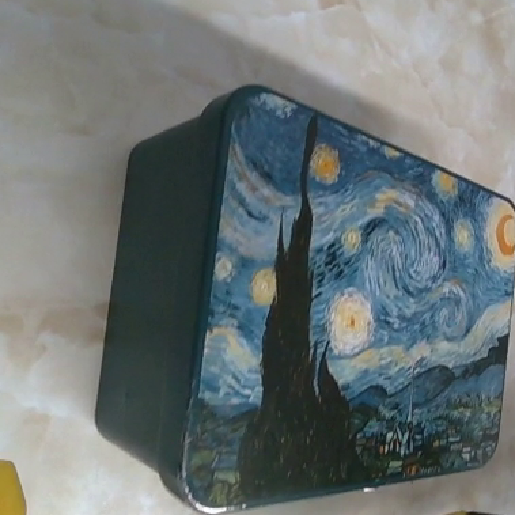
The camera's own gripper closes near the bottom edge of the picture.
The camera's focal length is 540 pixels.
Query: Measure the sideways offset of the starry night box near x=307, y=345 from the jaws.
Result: 0.6 cm to the right
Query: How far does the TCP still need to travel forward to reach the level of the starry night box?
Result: 8.2 cm
